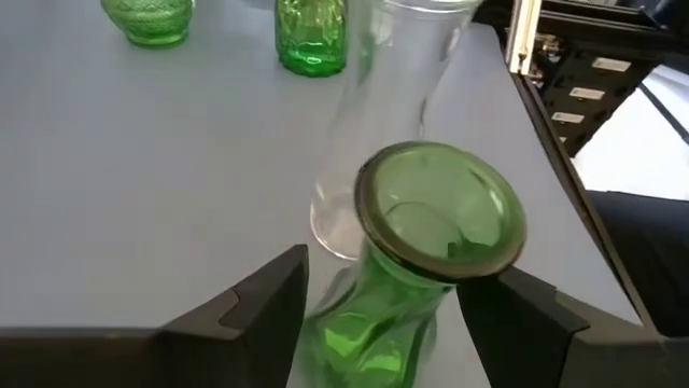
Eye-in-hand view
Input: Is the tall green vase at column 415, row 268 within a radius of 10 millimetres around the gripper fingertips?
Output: no
